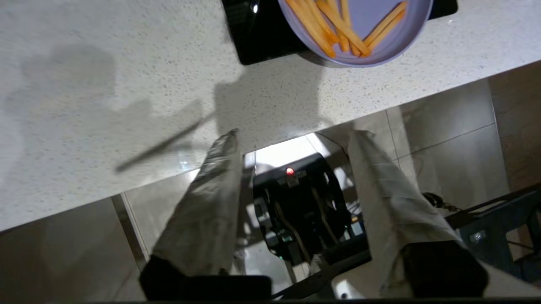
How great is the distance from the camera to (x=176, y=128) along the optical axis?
0.320 metres

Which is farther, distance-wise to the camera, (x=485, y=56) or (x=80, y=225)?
(x=80, y=225)

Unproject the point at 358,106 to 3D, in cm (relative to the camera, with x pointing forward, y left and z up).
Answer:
(36.0, -11.5, 6.4)

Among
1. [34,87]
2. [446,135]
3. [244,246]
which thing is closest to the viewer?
[34,87]

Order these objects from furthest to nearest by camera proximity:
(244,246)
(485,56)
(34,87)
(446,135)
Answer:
(446,135), (244,246), (485,56), (34,87)

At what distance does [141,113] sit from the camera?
0.311 metres

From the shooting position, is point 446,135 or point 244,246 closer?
point 244,246

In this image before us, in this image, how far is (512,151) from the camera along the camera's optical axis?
4.464 feet

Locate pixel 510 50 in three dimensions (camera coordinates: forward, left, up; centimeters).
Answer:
(39.8, -35.0, 15.2)

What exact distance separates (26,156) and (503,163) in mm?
1780

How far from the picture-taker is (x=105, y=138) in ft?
1.004

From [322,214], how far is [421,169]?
1.937 ft

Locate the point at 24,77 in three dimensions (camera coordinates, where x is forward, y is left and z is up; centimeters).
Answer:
(28.7, 25.9, 8.1)

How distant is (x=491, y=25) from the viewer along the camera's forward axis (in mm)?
391

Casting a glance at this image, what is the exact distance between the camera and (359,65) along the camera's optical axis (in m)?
0.317

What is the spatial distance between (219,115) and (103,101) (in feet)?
0.419

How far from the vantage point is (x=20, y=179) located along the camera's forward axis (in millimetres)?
292

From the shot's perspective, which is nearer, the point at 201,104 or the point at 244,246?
the point at 201,104

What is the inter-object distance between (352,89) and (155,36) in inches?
9.67

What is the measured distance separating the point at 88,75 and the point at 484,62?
1.695ft

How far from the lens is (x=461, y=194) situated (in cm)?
133.2

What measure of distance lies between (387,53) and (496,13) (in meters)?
0.209

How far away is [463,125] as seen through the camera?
129.6 cm
